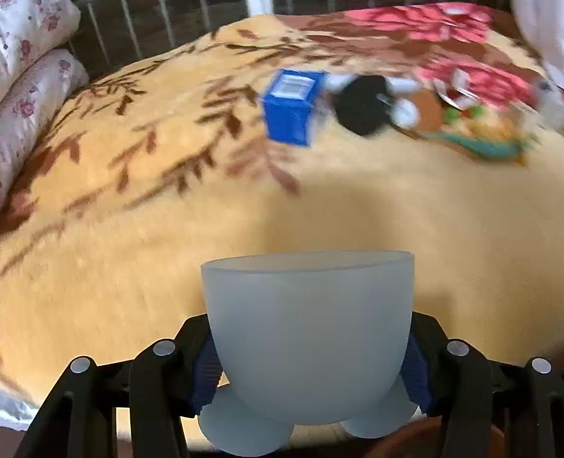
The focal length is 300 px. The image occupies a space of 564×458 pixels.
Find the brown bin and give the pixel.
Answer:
(370, 453)

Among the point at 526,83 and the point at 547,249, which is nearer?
the point at 547,249

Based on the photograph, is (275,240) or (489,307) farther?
(275,240)

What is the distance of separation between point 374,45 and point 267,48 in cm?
18.9

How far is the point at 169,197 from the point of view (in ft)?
0.823

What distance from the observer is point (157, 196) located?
26.0cm

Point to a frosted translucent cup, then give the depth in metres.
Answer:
[308, 330], 0.063 metres

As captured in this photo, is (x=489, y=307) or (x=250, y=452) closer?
(x=250, y=452)

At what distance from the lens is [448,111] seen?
26.8cm

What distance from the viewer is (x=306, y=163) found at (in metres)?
0.266

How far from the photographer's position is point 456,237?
17.1 cm

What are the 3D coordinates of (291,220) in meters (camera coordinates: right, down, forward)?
(0.007, -0.006, 0.208)

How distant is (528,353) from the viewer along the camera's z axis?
128mm

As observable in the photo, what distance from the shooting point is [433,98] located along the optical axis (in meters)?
0.258

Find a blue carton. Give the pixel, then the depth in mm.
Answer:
(293, 112), 257 mm

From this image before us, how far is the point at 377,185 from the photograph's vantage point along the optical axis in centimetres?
22.3

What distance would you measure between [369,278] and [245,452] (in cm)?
7.0

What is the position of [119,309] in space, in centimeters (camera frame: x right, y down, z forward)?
(-11.0, 5.4, 17.8)

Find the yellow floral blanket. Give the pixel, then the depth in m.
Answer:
[261, 217], 0.214 m

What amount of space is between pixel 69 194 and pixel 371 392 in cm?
37.4

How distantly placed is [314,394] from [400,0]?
0.899m
